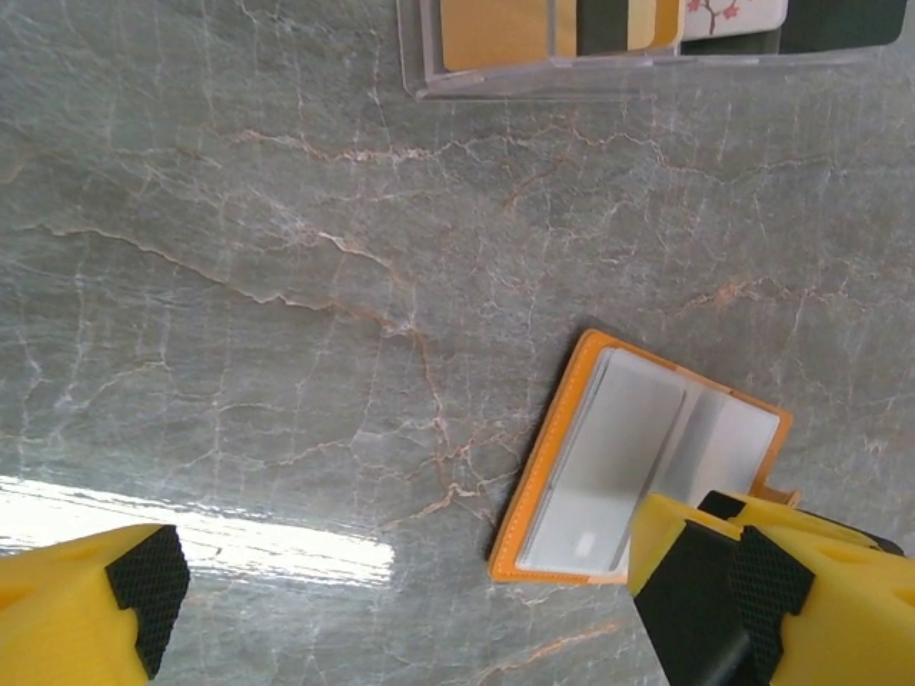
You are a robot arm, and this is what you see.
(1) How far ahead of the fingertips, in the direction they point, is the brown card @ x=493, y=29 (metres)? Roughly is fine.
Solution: Something like 0.10 metres.
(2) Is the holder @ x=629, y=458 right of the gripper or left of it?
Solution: Hmm, right.
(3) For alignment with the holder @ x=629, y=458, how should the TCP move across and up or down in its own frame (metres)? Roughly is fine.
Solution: It's 0.07 metres right and 0.07 metres down.
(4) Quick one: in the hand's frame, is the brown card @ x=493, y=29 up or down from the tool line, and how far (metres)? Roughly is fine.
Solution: The gripper should go 0.08 metres up.
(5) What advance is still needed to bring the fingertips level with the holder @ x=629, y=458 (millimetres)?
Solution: 122 millimetres forward.
